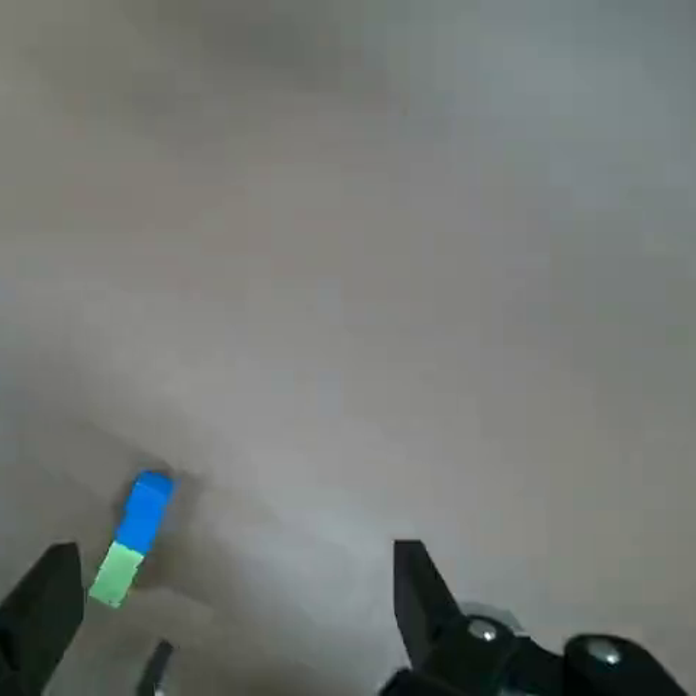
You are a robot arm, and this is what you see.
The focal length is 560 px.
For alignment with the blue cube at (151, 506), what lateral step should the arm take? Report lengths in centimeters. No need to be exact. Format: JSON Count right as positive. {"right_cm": -6}
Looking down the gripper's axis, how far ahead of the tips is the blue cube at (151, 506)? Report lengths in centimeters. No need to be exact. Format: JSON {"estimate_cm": 14}
